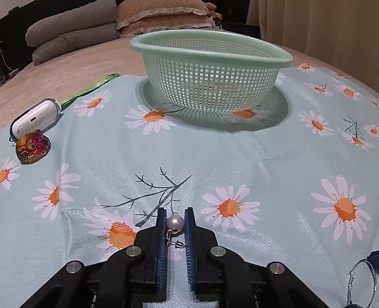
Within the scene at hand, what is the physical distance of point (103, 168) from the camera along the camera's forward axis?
14.9cm

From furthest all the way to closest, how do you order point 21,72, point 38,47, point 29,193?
point 38,47, point 21,72, point 29,193

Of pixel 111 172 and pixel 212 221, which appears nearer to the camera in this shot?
pixel 212 221

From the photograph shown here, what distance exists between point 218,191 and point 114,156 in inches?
3.64

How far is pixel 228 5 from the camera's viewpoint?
1.45 meters

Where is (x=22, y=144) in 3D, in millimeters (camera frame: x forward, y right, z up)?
(157, -187, 14)

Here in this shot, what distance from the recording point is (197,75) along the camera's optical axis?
16.8 cm

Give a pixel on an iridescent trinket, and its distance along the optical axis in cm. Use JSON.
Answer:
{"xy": [32, 147], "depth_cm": 16.1}

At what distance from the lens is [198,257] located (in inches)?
2.99

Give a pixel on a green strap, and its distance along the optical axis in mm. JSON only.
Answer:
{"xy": [91, 88], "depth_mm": 274}

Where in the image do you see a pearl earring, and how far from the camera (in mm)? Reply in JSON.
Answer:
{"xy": [176, 223], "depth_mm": 111}

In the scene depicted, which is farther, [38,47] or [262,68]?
[38,47]

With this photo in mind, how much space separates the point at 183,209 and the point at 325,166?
5.64 inches

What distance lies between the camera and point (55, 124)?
0.702 feet

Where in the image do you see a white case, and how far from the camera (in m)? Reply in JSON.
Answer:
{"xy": [35, 118], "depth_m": 0.194}

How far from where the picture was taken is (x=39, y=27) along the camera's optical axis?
0.74 m

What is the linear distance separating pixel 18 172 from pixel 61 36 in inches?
48.07

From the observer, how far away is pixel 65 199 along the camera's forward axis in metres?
0.12

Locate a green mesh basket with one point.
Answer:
[211,67]

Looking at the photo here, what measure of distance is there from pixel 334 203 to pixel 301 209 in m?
0.04

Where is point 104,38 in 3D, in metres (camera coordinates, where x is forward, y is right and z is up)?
(0.997, -0.525, 0.757)

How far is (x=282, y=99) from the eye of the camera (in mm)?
252
